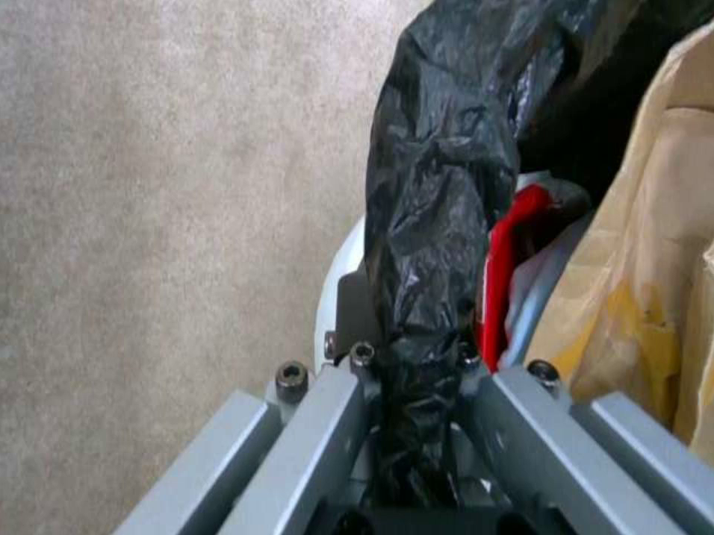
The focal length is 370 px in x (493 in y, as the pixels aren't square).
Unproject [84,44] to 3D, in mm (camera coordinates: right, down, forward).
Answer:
(-370, -227, 489)

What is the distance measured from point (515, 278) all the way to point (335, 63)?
1.610 feet

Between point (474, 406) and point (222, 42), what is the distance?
0.571 meters

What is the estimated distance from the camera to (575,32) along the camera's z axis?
0.118m

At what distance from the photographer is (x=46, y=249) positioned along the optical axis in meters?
0.438

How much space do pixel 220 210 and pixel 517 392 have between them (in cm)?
47.7

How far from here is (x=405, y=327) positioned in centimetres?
9.5

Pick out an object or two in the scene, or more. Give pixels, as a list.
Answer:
- trash bin (439, 194)

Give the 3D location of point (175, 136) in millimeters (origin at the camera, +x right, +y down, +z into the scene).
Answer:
(-250, -136, 500)

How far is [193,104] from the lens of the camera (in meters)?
0.513

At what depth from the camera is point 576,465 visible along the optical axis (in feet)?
0.222

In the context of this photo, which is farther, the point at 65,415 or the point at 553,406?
the point at 65,415

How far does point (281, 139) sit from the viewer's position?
1.761ft

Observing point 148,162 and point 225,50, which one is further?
point 225,50

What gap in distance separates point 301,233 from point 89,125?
0.294 meters

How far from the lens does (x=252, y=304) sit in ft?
1.606

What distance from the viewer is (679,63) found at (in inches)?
4.91

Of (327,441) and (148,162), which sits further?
(148,162)
